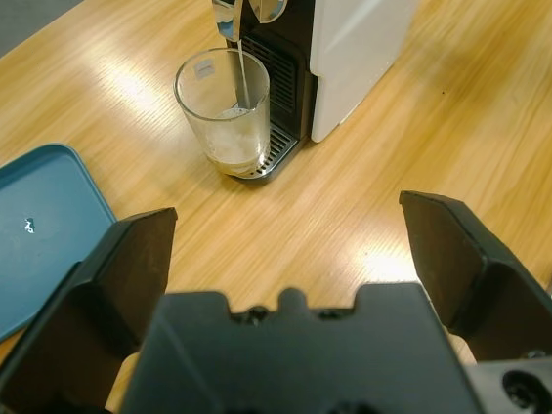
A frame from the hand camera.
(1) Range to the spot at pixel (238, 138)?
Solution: About 24.4 centimeters from the camera.
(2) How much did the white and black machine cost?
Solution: I can't tell the machine's price from the photo.
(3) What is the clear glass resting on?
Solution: The machine's drip tray
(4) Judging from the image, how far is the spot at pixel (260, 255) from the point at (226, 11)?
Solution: It's about 19.5 centimeters.
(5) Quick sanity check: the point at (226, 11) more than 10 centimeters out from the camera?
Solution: Yes
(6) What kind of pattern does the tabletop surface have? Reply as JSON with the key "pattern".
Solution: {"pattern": "wood grain"}
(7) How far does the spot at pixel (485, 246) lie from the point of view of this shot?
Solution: The spot at pixel (485, 246) sits about 7.3 centimeters away.
